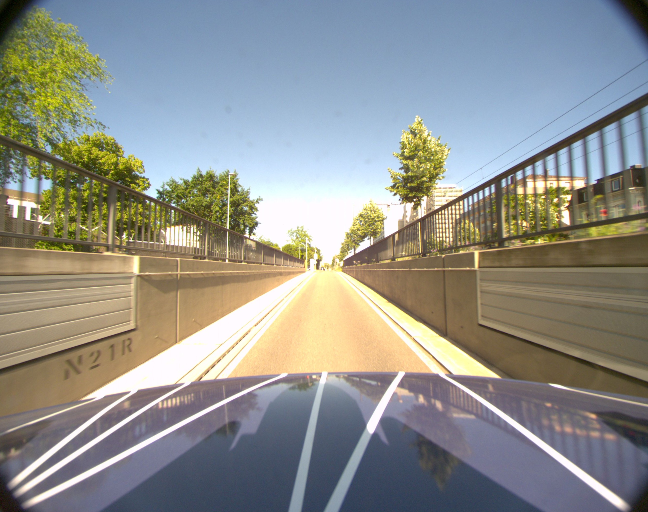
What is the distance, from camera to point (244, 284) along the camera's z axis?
7523 mm

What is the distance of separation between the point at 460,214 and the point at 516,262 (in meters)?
1.61

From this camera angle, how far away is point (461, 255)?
159 inches

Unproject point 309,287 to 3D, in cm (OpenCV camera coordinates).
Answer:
(-93, 169, 1318)

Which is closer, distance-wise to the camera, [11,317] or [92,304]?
[11,317]

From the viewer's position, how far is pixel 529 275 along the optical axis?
245cm

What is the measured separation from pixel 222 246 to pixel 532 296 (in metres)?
6.60

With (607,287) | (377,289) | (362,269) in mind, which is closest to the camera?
(607,287)

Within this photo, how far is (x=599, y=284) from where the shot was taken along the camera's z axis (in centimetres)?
182

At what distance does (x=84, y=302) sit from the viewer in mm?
2579

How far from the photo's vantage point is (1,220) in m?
2.08

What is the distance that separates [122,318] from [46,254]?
1.09 metres

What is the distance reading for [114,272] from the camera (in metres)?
3.00

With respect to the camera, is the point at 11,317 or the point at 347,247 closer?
the point at 11,317

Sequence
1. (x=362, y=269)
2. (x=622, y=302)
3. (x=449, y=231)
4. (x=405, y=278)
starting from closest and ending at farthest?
(x=622, y=302) → (x=449, y=231) → (x=405, y=278) → (x=362, y=269)

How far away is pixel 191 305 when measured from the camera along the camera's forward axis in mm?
4588

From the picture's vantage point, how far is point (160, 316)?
12.2 feet

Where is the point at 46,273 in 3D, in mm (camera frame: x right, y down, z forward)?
(-2779, 147, 2270)

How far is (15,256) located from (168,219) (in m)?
2.23

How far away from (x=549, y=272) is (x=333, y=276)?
1892cm

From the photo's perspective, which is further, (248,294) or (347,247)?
(347,247)

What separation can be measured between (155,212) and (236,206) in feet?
119

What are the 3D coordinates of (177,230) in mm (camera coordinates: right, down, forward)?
(-2953, -549, 4533)
